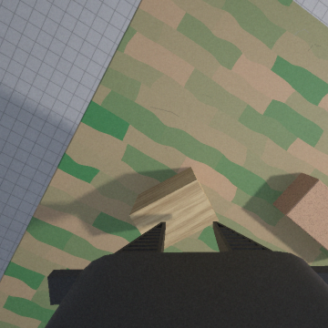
[request] From this vantage point, how far off is the block at pixel (174, 208)? Tell me briefly.
[reply] I'd estimate 18.7 cm.
[request] Need depth of the point at (140, 119) from the camera. Tell me briefly.
[reply] Its depth is about 22.6 cm.
[request] Give the depth of the point at (182, 243) relative to the camera. Tell me briefly.
[reply] About 25.2 cm.
[request] which is deeper the point at (279, 10) or the point at (43, 1)
Tell me briefly.
[reply] My answer is the point at (43, 1).
[request] What depth does the camera see the point at (4, 310) at? Tell me briefly.
[reply] Its depth is about 27.4 cm.
[request] The point at (14, 141) — depth? Tell me briefly.
[reply] It's 105.4 cm away.
[request] please estimate depth for the point at (237, 75)
Tell me briefly.
[reply] 21.4 cm or so.
[request] What is the Euclidean distance between the block at pixel (174, 208) and the point at (43, 1)? Tell me briefly.
[reply] It's about 114.3 cm.
